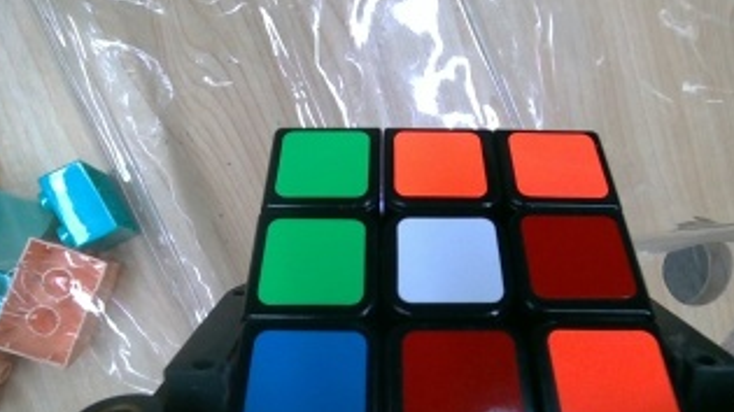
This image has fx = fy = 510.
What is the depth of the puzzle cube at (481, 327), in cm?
7.1
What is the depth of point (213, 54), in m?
0.240
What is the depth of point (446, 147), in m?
0.088
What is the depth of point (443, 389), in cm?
6.5
